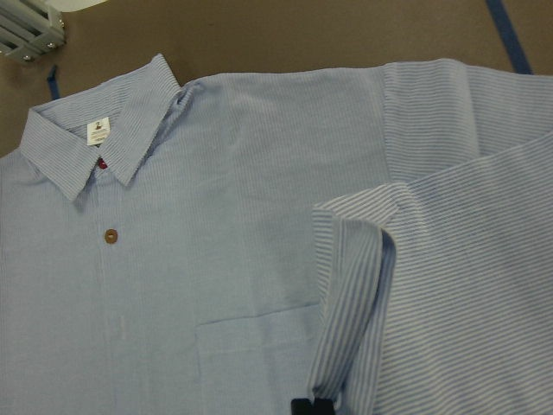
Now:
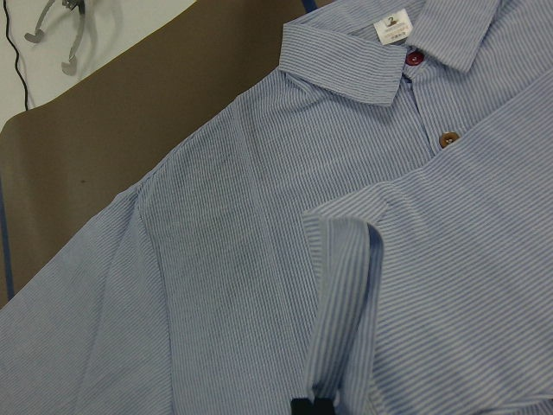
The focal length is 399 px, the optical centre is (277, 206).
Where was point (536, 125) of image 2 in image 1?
[160, 237]
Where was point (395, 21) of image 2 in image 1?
[100, 126]
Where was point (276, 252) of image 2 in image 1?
out of view
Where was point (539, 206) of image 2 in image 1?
[145, 300]
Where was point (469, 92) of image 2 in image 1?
[130, 199]
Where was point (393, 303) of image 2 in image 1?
[54, 353]
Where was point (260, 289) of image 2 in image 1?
out of view
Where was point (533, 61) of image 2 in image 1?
[172, 184]
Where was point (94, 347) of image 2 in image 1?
out of view
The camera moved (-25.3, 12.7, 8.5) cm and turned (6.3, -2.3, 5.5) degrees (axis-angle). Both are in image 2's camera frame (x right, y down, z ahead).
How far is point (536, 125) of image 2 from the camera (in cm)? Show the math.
Same point in image 1: (160, 237)
Lens distortion: small
With the camera's turn undone = (160, 237) rotated by (-6.3, 2.3, -5.5) degrees = (181, 292)
Disparity in x = 181 - 536 = -355 px
Pixels from centre = 181 - 277 = -96 px
Depth = (focal length · move right - pixels from centre · move ahead) / disparity = (399 · (-25.3) - (-96) · 8.5) / (-355) = (-10094.7 - (-816)) / (-355) = -9278.7 / (-355) = 26.1 cm
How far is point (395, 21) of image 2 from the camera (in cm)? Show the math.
Same point in image 1: (100, 126)
Lens distortion: small
With the camera's turn undone = (100, 126) rotated by (-6.3, 2.3, -5.5) degrees = (117, 188)
Disparity in x = 117 - 395 = -278 px
Pixels from centre = 117 - 277 = -160 px
Depth = (focal length · move right - pixels from centre · move ahead) / disparity = (399 · (-25.3) - (-160) · 8.5) / (-278) = (-10094.7 - (-1360)) / (-278) = -8734.7 / (-278) = 31.4 cm
